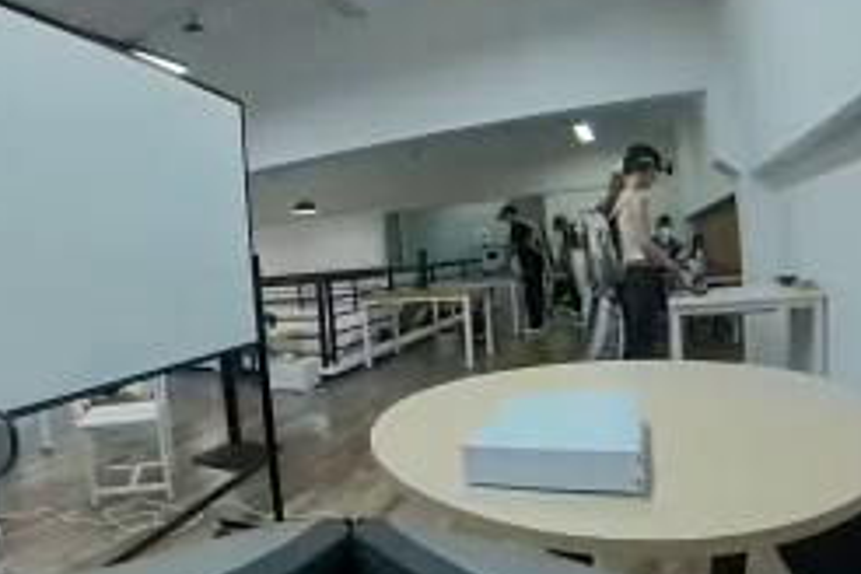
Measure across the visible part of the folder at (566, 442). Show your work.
True size ≈ 25.0 cm
Edges: (463, 442), (645, 442)
Size in the image = 645 − 463 = 182 px
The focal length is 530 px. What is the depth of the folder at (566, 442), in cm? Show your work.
Depth = focal length × true size ÷ size in the image = 530 × 25.0 ÷ 182 = 72.8 cm
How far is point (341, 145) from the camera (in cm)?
477.9
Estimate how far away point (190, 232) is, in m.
1.577
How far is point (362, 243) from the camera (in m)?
5.799
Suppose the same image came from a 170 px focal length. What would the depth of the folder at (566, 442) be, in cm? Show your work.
Depth = focal length × true size ÷ size in the image = 170 × 25.0 ÷ 182 = 23.4 cm
